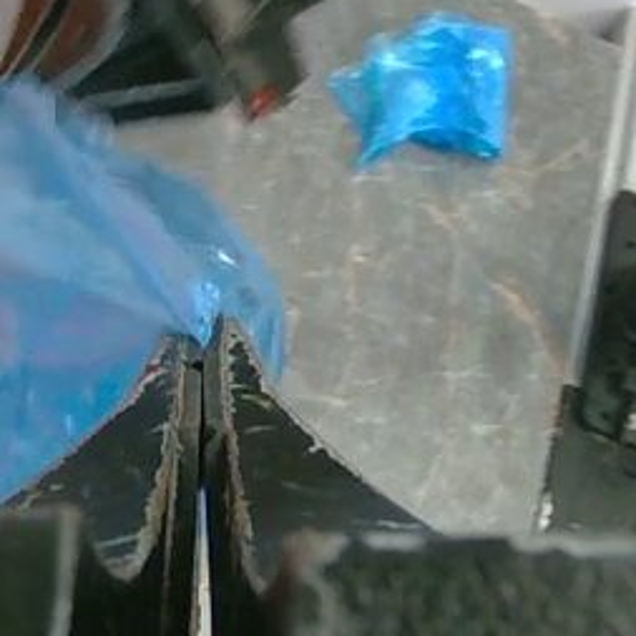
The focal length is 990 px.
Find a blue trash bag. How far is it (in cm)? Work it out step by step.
Pixel: (428, 86)
Edge pixels: (333, 95), (506, 82)
Size in the image = sqrt((506 - 333)^2 + (95 - 82)^2) = 173 px
True size ≈ 13.2 cm
Depth = focal length * true size / size in the image = 990 * 13.2 / 173 = 75.5 cm
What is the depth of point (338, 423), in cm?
59.0
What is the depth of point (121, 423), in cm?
10.3
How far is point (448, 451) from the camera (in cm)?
59.8
